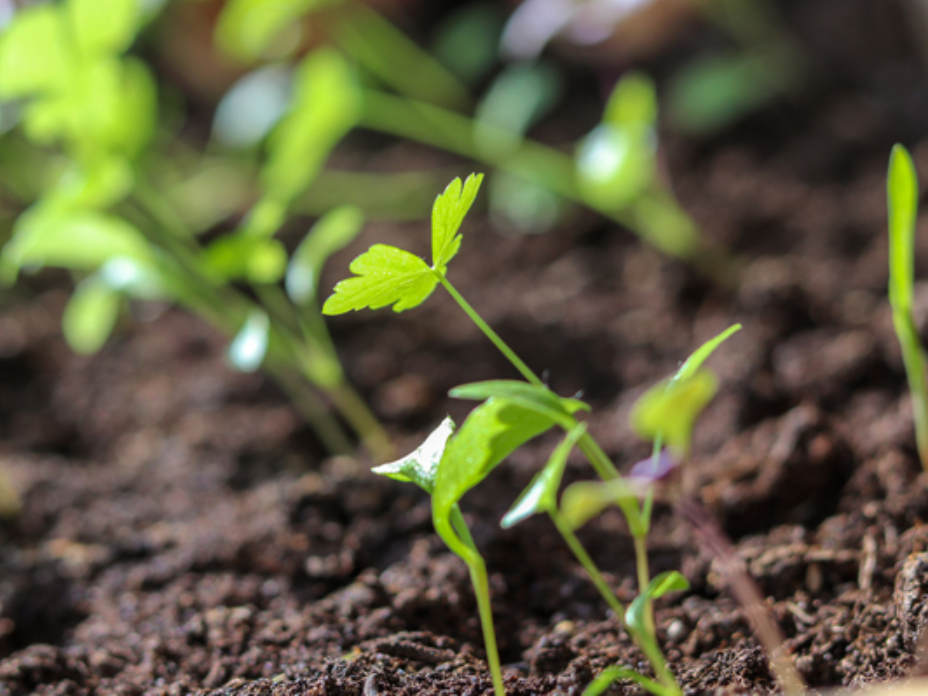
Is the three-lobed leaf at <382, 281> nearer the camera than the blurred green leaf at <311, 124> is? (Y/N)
Y

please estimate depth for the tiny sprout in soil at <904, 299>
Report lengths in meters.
0.144 m

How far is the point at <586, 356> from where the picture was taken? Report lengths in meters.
0.211 m

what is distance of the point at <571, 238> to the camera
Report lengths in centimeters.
24.8 cm

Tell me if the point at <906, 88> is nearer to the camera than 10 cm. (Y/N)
N

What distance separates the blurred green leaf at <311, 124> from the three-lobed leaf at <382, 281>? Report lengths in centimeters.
7.0 cm

